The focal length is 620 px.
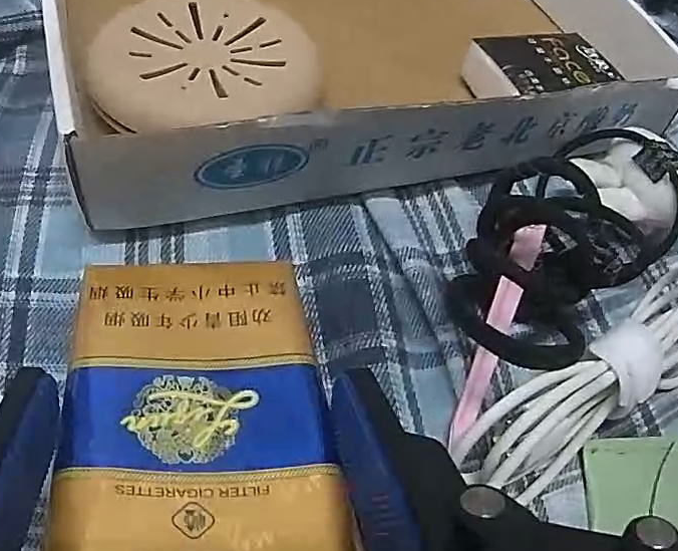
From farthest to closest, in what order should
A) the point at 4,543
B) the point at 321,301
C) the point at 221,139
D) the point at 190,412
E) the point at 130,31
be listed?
the point at 130,31 > the point at 321,301 > the point at 221,139 > the point at 190,412 > the point at 4,543

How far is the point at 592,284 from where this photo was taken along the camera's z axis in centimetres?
18.1

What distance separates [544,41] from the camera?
233 mm

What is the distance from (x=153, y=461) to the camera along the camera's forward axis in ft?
0.334

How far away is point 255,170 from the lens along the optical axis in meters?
0.165

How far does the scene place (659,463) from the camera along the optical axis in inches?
6.13

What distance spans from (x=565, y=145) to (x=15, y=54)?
8.47 inches

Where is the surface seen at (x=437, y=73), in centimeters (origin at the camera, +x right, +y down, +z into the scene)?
(4.2, -8.0, 23.9)

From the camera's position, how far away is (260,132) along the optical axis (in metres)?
0.151

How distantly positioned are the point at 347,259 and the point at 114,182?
0.069 m

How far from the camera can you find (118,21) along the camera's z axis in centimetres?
19.4

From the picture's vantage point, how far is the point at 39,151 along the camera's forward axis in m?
0.183

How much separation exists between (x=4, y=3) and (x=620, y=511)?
285 millimetres

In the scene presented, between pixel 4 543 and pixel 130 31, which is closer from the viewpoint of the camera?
pixel 4 543

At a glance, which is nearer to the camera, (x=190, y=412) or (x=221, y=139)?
(x=190, y=412)

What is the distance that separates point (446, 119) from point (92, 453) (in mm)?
129

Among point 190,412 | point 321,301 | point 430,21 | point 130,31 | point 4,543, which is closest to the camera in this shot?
point 4,543

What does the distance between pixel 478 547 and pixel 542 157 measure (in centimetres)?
16.7

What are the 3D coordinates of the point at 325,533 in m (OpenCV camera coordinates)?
(-0.001, 0.044, 0.099)

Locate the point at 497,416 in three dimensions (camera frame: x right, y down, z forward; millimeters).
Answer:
(37, 32, 134)

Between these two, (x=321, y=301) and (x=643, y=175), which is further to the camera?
(x=643, y=175)

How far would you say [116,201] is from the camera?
15.6 cm

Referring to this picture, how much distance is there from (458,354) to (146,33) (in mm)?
146
